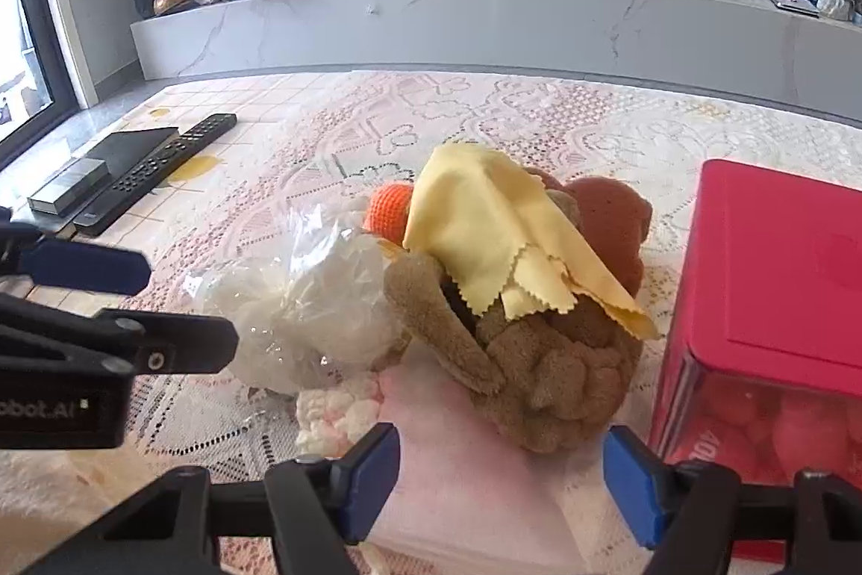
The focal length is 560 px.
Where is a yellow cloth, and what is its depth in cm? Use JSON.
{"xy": [481, 212], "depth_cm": 22.3}
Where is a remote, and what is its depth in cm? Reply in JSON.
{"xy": [166, 158], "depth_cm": 48.2}
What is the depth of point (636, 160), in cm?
44.1
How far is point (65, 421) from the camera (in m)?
0.09
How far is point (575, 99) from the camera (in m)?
0.54
